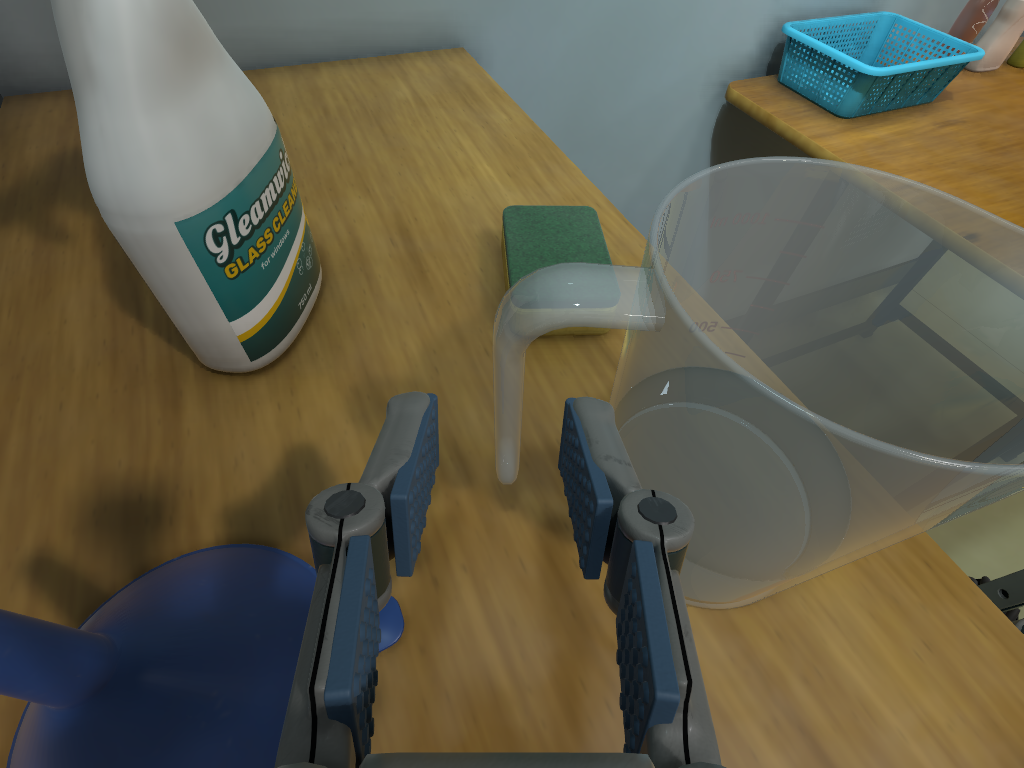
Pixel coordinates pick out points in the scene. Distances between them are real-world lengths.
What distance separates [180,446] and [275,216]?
0.412 ft

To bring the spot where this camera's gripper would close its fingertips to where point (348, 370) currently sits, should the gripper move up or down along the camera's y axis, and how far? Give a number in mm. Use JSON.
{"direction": "up", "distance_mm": 28}

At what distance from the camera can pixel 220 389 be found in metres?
0.275

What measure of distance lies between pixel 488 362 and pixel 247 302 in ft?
0.426

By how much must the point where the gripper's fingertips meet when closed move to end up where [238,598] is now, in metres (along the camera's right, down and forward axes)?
(-0.092, 0.054, 0.040)

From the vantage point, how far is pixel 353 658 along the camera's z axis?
0.236ft

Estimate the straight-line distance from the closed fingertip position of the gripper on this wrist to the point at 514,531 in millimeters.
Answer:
111

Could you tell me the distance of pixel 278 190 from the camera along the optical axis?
25.4 centimetres

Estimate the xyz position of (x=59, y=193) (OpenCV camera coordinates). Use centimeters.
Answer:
(-33.9, -14.3, 37.6)

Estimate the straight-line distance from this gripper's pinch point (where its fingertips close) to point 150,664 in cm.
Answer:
11.3

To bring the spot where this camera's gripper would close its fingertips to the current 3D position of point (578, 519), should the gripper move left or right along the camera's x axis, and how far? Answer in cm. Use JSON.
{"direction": "right", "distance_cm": 1.9}

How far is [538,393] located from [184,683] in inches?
7.71

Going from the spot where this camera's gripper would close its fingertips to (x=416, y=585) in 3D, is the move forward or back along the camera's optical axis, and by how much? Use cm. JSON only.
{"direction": "forward", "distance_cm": 8.3}

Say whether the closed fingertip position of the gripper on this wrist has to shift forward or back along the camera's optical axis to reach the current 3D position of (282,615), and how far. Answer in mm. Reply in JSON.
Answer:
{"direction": "forward", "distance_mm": 46}

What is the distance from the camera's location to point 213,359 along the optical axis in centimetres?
26.7

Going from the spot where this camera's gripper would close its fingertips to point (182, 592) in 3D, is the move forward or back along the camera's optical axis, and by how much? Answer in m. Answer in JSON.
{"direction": "forward", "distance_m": 0.032}

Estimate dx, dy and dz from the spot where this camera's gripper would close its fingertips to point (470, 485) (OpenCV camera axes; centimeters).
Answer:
(-1.7, 3.0, 11.3)

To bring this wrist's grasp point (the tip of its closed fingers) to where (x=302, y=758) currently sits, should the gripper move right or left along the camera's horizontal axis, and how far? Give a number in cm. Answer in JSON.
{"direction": "left", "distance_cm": 2.5}

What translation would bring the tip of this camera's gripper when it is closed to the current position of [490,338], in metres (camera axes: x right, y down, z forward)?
(-0.010, -0.048, 0.174)

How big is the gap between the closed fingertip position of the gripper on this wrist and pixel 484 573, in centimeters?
10.9
